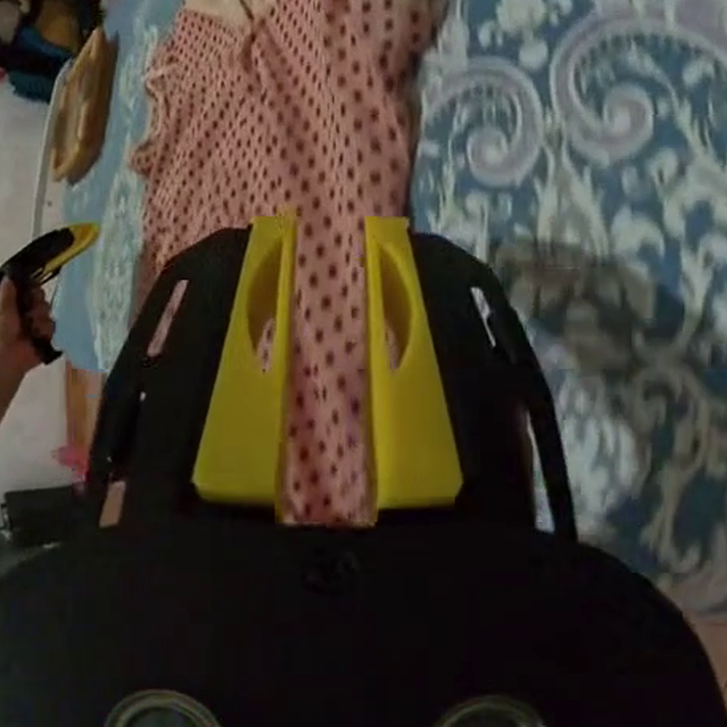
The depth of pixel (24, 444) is 378.9 cm.
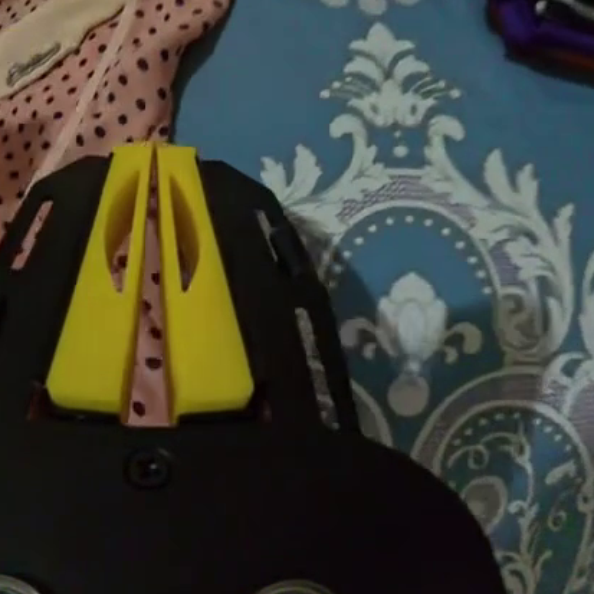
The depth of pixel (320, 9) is 29.3 cm.
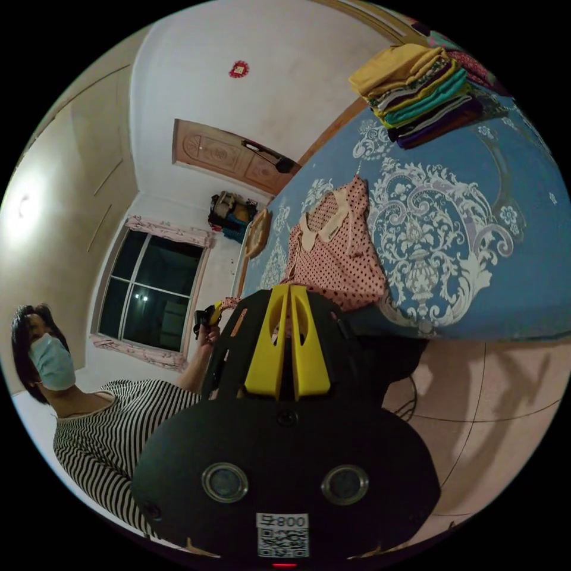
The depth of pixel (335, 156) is 86.9 cm.
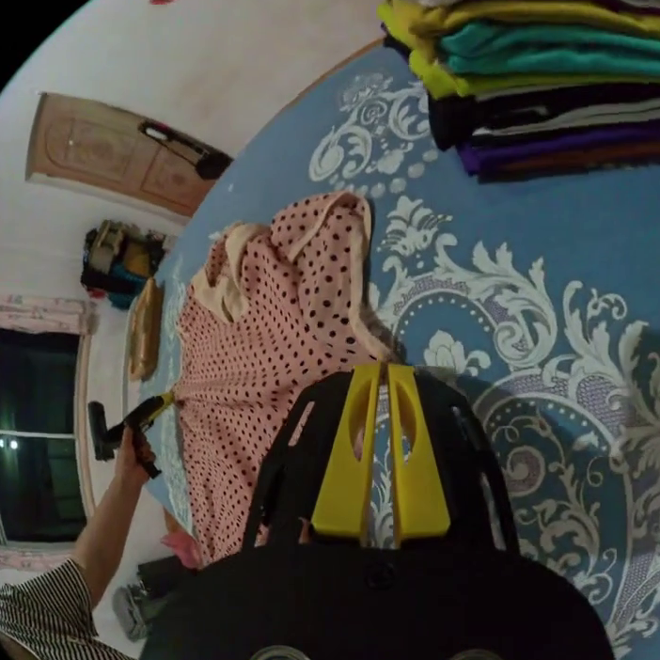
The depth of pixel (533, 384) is 18.4 cm.
